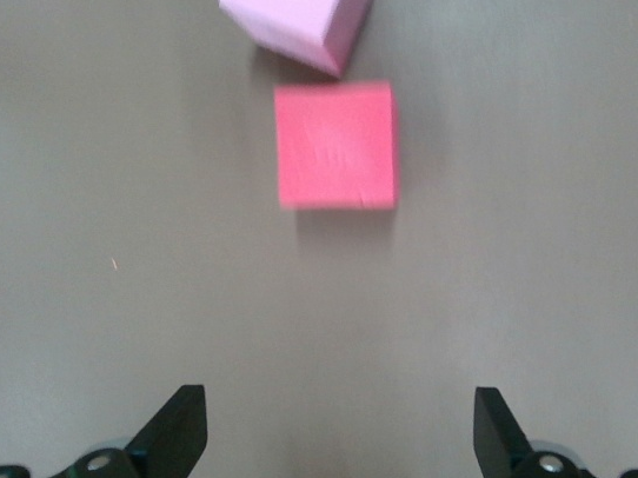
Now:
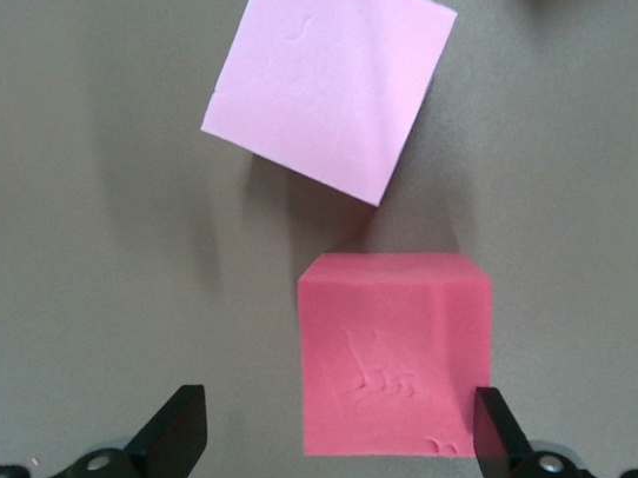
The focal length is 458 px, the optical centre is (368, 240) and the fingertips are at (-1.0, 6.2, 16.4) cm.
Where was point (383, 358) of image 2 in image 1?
[327, 143]
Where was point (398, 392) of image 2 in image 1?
[336, 164]
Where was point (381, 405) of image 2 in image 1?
[326, 171]
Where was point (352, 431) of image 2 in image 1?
[309, 190]
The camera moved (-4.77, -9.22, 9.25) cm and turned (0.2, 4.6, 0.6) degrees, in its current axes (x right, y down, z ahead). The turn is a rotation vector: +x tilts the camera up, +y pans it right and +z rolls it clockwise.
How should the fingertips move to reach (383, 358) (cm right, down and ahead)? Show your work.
Match in image 1: (327, 143)
Lens distortion: small
Without the rotation = (327, 143) rotated by (-0.2, -4.6, -0.6) degrees = (289, 144)
Parallax in y = 144 - 358 = -214 px
Pixels from centre = 144 - 240 = -96 px
Depth = (focal length * move down - pixels from centre * move ahead) / parallax = (458 * (-9.22) - (-96) * 9.25) / (-214) = (-4222.76 - (-888)) / (-214) = -3334.76 / (-214) = 15.6 cm
Right of the camera = (x - centre x) * depth / focal length = (383 - 368) * 15.6 / 458 = 0.5 cm
Down from the camera = (y - centre y) * depth / focal length = (358 - 240) * 15.6 / 458 = 4.0 cm
Offset = (right, down, depth) - fingertips = (0.5, 4.0, 15.6) - (-1.0, 6.2, 16.4) = (1.5, -2.2, -0.8) cm
Between the fingers? no
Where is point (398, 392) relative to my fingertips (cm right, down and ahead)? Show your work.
Match in image 1: (336, 164)
Lens distortion: small
Without the rotation = (336, 164) rotated by (-0.2, -4.6, -0.6) degrees = (298, 166)
Parallax in y = 166 - 392 = -226 px
Pixels from centre = 166 - 240 = -74 px
Depth = (focal length * move down - pixels from centre * move ahead) / parallax = (458 * (-9.22) - (-74) * 9.25) / (-226) = (-4222.76 - (-684.5)) / (-226) = -3538.26 / (-226) = 15.7 cm
Right of the camera = (x - centre x) * depth / focal length = (398 - 368) * 15.7 / 458 = 1.0 cm
Down from the camera = (y - centre y) * depth / focal length = (392 - 240) * 15.7 / 458 = 5.2 cm
Offset = (right, down, depth) - fingertips = (1.0, 5.2, 15.7) - (-1.0, 6.2, 16.4) = (2.0, -1.0, -0.7) cm
Between the fingers? maybe
